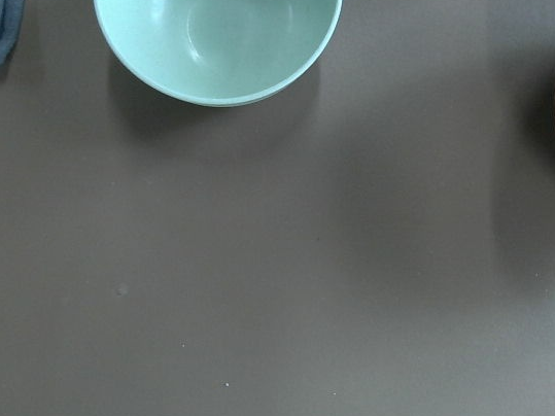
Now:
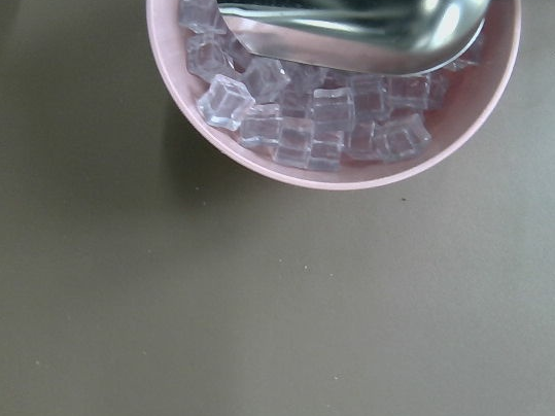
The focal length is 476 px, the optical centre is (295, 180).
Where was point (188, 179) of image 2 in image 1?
[521, 260]
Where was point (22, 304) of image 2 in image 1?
[361, 412]
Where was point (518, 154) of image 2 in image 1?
out of view
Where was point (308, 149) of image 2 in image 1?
out of view
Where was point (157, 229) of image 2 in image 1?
[494, 318]
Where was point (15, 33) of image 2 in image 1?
[318, 112]
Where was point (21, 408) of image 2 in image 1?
out of view
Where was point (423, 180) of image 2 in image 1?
out of view
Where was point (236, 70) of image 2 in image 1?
out of view
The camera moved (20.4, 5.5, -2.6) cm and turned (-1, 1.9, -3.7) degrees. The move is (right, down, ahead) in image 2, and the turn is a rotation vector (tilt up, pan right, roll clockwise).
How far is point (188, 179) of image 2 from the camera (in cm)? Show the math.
Match in image 1: (521, 260)
Lens distortion: small
Without the rotation = (521, 260) rotated by (1, -1.9, 3.7) degrees = (496, 264)
Disparity in x = 496 - 188 = 308 px
Pixels from centre = 496 - 295 = 201 px
Depth = (focal length * move right - pixels from centre * move ahead) / disparity = (476 * 20.4 - 201 * (-2.6)) / 308 = (9710.4 - (-522.6)) / 308 = 10233 / 308 = 33.2 cm
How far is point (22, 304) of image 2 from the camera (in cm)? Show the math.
Match in image 1: (361, 412)
Lens distortion: small
Without the rotation = (361, 412) rotated by (1, -1.9, 3.7) degrees = (330, 404)
Disparity in x = 330 - 22 = 308 px
Pixels from centre = 330 - 295 = 35 px
Depth = (focal length * move right - pixels from centre * move ahead) / disparity = (476 * 20.4 - 35 * (-2.6)) / 308 = (9710.4 - (-91)) / 308 = 9801.4 / 308 = 31.8 cm
